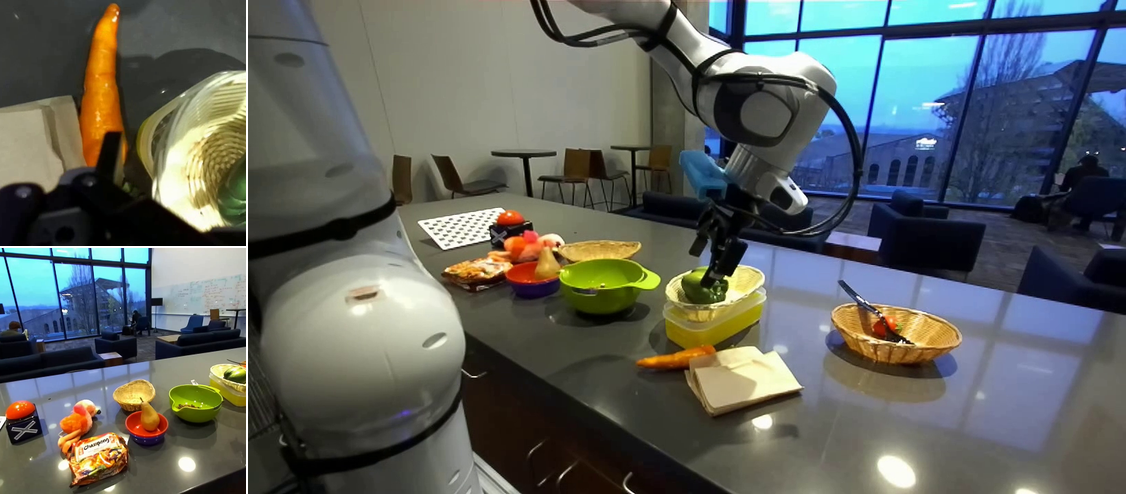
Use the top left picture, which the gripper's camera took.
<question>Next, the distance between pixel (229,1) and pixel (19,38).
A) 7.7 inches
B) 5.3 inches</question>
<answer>A) 7.7 inches</answer>
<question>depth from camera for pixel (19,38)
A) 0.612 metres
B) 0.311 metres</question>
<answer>B) 0.311 metres</answer>
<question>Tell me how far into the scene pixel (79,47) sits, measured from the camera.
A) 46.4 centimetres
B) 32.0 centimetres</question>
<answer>B) 32.0 centimetres</answer>
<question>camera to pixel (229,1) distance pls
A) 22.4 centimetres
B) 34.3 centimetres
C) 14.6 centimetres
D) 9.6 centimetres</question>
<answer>B) 34.3 centimetres</answer>
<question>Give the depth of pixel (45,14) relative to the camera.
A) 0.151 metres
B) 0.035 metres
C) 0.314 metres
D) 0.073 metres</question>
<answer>C) 0.314 metres</answer>
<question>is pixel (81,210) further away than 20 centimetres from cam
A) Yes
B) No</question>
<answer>B) No</answer>
